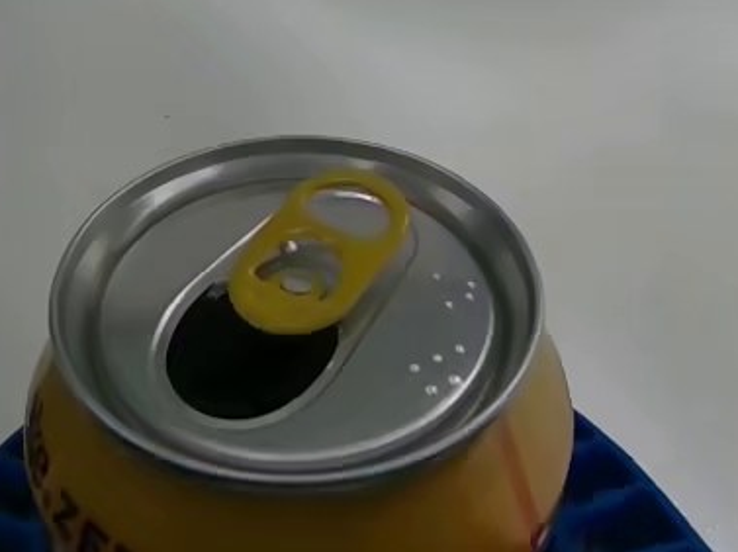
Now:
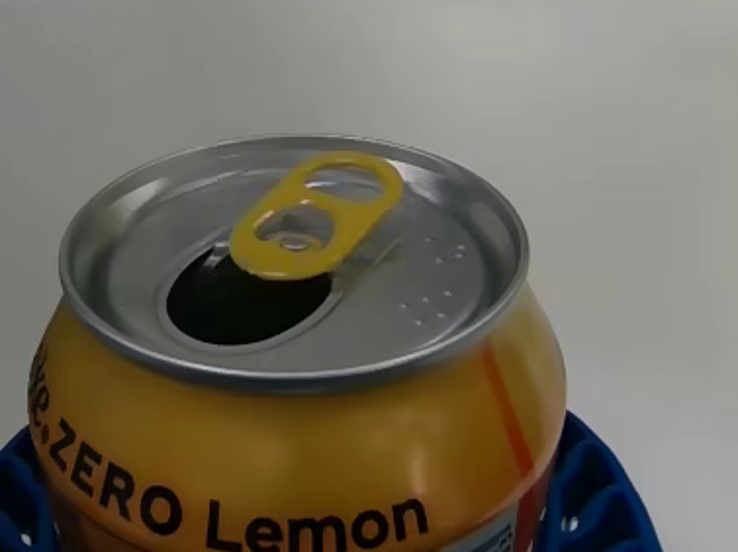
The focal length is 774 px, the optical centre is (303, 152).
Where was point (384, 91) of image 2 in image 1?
[382, 131]
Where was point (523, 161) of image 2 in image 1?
[549, 204]
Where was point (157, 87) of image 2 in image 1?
[114, 109]
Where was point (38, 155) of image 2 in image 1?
out of view
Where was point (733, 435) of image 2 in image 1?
out of view
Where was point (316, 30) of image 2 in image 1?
[301, 76]
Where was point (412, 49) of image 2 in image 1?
[409, 99]
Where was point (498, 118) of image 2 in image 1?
[513, 164]
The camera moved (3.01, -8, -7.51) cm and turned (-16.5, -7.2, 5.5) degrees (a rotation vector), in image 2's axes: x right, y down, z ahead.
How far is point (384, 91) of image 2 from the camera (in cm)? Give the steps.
In image 1: (382, 131)
Lens distortion: small
Without the rotation = (382, 131) rotated by (16.5, 7.2, -5.5) degrees = (476, -117)
Parallax in y = -117 − 91 = -208 px
Pixels from centre = -117 − 152 = -269 px
Depth = (focal length × move down − pixels from centre × move ahead) / parallax = (774 × (-8) − (-269) × (-7.51)) / (-208) = (-6192 − 2020.19) / (-208) = -8212.19 / (-208) = 39.5 cm
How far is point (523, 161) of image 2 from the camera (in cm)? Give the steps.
In image 1: (549, 204)
Lens distortion: small
Without the rotation = (549, 204) rotated by (16.5, 7.2, -5.5) degrees = (663, -56)
Parallax in y = -56 − 161 = -217 px
Pixels from centre = -56 − 152 = -208 px
Depth = (focal length × move down − pixels from centre × move ahead) / parallax = (774 × (-8) − (-208) × (-7.51)) / (-217) = (-6192 − 1562.08) / (-217) = -7754.08 / (-217) = 35.7 cm
